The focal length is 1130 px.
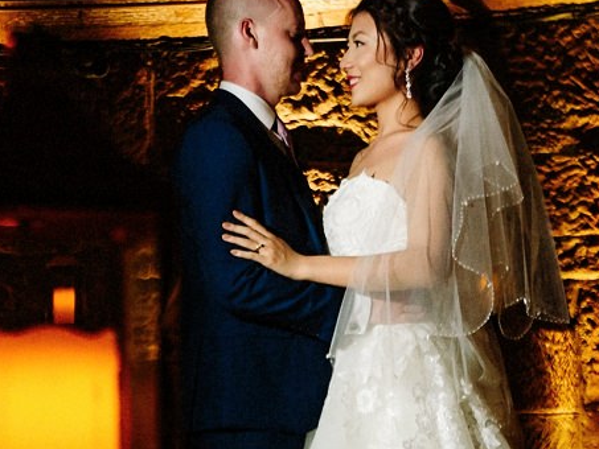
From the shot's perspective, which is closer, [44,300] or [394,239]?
[44,300]

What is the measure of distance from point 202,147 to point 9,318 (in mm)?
2342

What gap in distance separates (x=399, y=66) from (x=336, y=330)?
29.0 inches

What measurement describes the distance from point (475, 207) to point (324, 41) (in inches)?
32.3

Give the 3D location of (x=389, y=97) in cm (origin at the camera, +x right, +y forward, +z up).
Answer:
(23, 310, 34)

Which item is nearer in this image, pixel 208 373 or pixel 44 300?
pixel 44 300

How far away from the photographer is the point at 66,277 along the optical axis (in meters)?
0.45

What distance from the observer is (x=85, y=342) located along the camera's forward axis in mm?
450

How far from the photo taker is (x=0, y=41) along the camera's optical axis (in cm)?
339

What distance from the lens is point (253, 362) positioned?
9.32 feet

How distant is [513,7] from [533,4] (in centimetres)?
5

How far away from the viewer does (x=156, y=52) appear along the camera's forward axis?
11.2 ft

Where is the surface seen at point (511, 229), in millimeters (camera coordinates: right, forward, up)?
(525, 2941, -14)

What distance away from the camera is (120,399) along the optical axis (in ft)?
1.47

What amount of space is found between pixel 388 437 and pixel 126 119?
1.33 meters

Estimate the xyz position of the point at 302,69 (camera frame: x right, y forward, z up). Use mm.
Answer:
(3, 3118, 420)

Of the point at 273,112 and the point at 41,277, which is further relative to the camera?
the point at 273,112

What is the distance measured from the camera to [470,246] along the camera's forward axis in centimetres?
280

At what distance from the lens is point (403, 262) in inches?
111

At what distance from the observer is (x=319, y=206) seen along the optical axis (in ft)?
10.7

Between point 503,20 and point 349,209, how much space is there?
759 mm
